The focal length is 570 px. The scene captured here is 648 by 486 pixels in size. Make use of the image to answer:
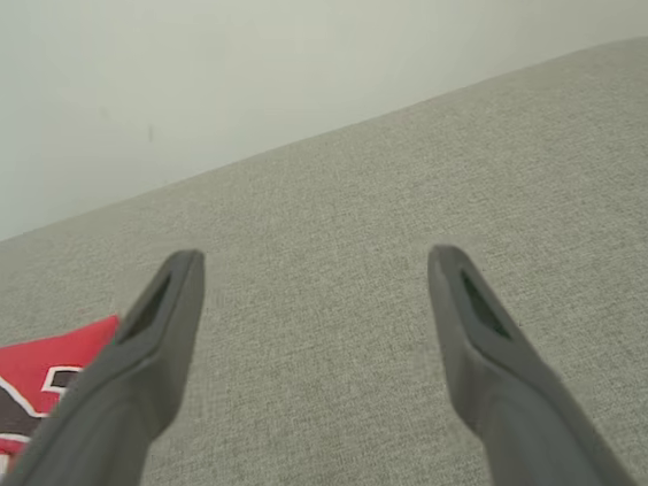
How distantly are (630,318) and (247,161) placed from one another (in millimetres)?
308

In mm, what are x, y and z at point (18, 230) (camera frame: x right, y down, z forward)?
(-343, -14, 635)

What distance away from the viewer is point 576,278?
0.227 meters

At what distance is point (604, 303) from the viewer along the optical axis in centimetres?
21.3

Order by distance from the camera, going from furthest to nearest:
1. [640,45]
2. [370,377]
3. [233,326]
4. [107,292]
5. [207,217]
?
1. [640,45]
2. [207,217]
3. [107,292]
4. [233,326]
5. [370,377]

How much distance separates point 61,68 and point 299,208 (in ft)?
1.194

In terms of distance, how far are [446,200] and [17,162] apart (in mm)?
496

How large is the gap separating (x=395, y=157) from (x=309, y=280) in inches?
4.86

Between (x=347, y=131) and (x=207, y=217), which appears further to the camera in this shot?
(x=347, y=131)

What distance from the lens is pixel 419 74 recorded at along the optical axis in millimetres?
588

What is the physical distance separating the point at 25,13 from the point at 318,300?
1.505 ft

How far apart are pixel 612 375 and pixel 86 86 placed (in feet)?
1.793

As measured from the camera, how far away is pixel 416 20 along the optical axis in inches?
22.09

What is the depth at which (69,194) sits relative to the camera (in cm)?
62.1

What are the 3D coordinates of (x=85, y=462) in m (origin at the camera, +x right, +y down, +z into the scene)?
(-0.029, 0.026, 0.067)

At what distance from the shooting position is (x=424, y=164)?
33.6 cm

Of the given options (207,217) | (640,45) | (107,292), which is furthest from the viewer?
(640,45)

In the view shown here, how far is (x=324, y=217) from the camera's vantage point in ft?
1.036

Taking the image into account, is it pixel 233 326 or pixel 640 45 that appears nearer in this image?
pixel 233 326

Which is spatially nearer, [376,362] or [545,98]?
[376,362]

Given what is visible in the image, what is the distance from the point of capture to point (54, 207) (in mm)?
626

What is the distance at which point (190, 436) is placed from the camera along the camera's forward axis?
21.7cm

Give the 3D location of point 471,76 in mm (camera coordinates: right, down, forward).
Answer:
(156, -176, 592)
